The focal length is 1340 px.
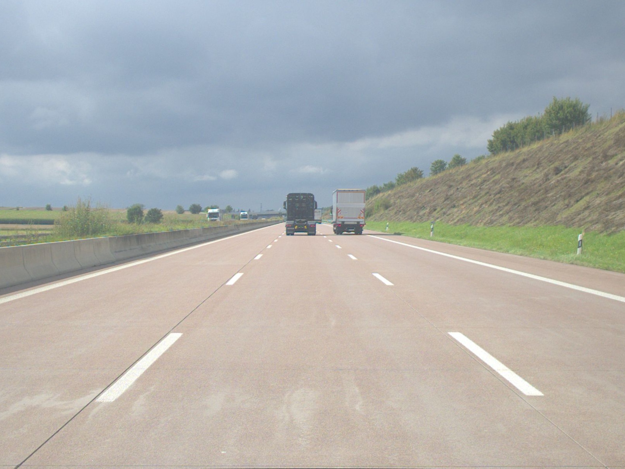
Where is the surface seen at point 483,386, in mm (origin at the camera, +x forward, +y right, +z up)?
(11917, 1522, -1344)

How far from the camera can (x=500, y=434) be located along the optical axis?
30.5 feet

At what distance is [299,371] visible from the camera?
12940 millimetres

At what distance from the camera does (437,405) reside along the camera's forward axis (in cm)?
1079

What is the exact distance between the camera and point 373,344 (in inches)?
617

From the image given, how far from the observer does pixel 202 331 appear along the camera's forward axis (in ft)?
56.8

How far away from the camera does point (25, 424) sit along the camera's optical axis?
9699mm

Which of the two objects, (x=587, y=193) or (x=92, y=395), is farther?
(x=587, y=193)

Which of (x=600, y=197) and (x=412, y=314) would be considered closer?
(x=412, y=314)

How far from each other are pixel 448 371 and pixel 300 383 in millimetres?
1848

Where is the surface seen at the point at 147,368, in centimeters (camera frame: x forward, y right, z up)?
(1316, -162, -131)

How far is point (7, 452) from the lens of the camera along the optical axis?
27.9 feet

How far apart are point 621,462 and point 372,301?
1514 cm

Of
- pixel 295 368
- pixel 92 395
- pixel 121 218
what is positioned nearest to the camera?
pixel 92 395

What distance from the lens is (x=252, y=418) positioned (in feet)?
33.0

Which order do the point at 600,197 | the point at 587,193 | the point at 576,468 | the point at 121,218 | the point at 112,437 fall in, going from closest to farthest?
the point at 576,468 < the point at 112,437 < the point at 121,218 < the point at 600,197 < the point at 587,193

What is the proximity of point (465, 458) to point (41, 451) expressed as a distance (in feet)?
8.88

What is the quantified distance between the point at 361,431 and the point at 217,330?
817 centimetres

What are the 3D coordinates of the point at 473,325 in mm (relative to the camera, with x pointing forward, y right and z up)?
(18533, 2223, -1251)

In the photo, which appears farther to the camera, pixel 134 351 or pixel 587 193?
pixel 587 193

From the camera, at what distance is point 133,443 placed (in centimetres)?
888

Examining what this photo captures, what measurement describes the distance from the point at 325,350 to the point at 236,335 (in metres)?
2.10

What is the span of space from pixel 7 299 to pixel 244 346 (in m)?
9.23
